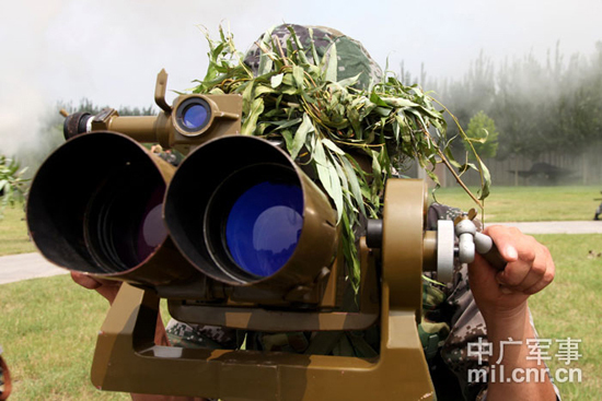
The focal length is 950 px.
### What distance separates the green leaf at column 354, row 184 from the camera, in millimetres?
Roughly 1062 mm.

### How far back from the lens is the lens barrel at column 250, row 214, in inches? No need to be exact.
Depth: 37 in.

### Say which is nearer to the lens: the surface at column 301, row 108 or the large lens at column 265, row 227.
The large lens at column 265, row 227 is closer to the camera.

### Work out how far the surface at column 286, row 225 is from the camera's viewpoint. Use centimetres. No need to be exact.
It's about 91 cm away.

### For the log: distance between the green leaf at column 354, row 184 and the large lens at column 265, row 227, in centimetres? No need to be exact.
Just about 17 cm.

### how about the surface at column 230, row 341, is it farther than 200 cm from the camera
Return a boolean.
False

